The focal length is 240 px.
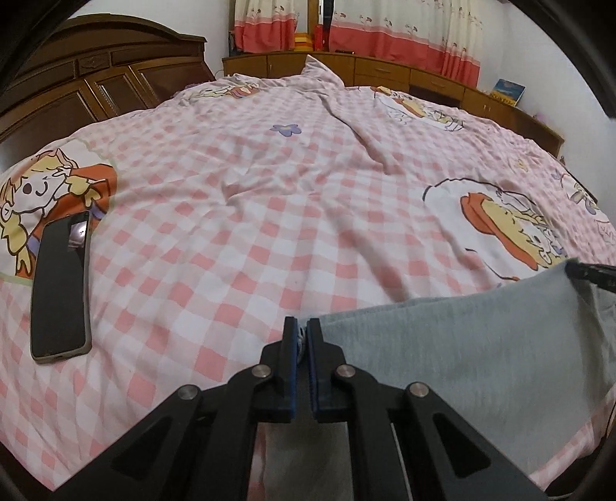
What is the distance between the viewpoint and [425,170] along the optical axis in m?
0.33

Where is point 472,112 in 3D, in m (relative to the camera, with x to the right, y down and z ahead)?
(1.741, -1.497, 1.490)

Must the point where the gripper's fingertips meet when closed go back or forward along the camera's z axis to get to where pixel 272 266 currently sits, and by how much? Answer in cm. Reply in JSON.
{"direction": "forward", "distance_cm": 5.2}

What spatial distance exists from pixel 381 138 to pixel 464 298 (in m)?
0.34

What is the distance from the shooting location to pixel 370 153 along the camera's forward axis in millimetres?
334

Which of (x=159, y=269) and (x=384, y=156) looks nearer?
(x=159, y=269)

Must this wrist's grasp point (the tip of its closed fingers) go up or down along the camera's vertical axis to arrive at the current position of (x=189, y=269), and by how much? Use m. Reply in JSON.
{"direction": "up", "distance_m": 0.030}

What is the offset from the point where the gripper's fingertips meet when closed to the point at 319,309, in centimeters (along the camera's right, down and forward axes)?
(1.4, -0.5, 1.8)

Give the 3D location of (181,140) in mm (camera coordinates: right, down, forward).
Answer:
(-195, -203, 319)

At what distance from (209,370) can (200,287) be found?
5.9 cm

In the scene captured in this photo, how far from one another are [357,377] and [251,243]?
14.8 centimetres

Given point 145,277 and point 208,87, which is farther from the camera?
point 208,87

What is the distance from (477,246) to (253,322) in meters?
0.24

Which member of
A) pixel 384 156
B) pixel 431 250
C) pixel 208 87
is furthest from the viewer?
pixel 208 87

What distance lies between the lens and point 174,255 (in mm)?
174

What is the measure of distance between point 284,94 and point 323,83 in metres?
0.33

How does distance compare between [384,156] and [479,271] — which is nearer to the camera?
[479,271]

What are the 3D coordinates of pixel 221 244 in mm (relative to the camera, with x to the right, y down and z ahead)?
(-64, -16, 188)

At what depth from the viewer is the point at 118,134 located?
307 millimetres

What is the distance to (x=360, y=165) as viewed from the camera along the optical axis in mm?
319

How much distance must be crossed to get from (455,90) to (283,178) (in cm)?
248.9

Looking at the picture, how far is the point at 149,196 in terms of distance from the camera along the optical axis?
0.740ft

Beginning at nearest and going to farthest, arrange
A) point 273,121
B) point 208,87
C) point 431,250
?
point 431,250
point 273,121
point 208,87

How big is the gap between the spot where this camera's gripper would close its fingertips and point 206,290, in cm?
6.6

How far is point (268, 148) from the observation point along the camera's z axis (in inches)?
12.38

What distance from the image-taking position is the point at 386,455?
4.0 cm

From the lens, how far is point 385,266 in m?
0.17
